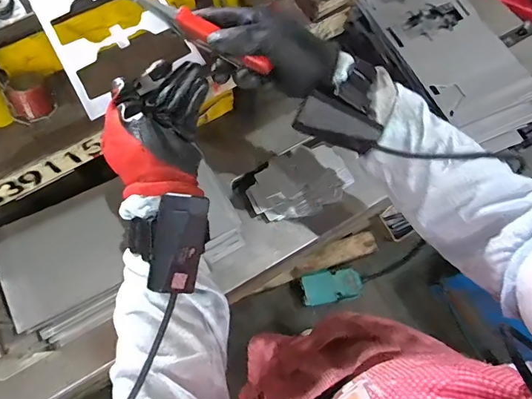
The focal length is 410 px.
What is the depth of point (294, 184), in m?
0.535
